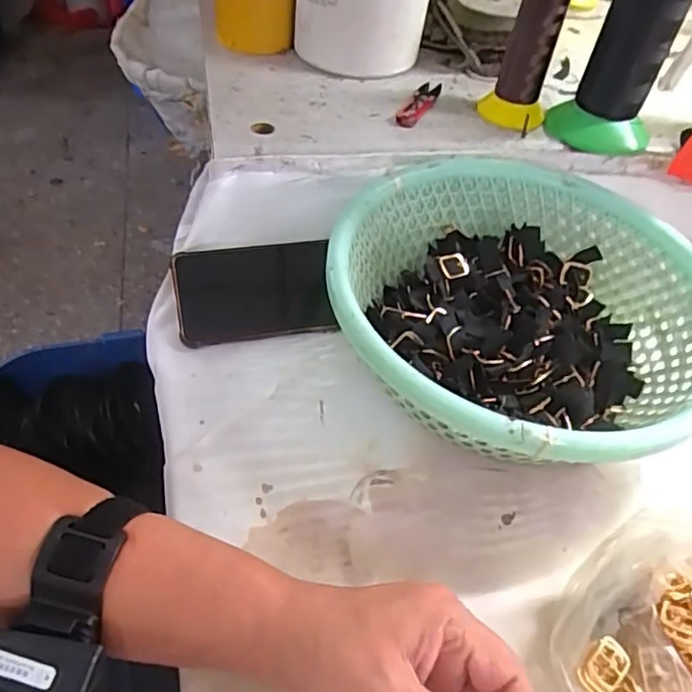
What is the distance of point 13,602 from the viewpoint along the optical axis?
279 mm

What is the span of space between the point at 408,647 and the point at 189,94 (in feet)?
2.948

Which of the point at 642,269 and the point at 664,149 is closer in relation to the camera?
the point at 642,269

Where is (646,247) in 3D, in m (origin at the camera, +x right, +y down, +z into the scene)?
(0.224, -0.074, 0.467)

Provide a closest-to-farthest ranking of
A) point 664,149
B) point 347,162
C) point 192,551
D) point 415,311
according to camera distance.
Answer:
1. point 192,551
2. point 415,311
3. point 347,162
4. point 664,149

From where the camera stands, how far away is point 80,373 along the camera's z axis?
43.79 inches

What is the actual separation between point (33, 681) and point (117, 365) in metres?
0.926

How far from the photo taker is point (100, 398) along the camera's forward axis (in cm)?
104.1

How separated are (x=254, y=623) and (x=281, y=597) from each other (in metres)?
0.017

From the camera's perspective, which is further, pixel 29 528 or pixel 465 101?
pixel 465 101

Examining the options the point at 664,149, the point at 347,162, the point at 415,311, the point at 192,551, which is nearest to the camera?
the point at 192,551

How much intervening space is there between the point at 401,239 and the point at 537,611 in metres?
0.285

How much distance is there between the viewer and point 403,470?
400mm

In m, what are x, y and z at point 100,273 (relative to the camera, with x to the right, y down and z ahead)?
(-0.642, -0.190, 1.548)

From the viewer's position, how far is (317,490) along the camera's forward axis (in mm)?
384

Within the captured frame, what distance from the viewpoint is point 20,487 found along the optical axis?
0.964 feet

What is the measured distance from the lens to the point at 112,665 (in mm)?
419

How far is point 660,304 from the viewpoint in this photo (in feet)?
1.501

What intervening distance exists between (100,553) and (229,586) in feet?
0.207

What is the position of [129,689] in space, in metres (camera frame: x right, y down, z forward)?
(-0.155, 0.246, 0.421)

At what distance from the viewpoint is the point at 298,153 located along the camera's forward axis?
47.9 cm

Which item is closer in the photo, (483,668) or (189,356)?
(483,668)

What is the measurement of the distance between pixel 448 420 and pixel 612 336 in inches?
7.26
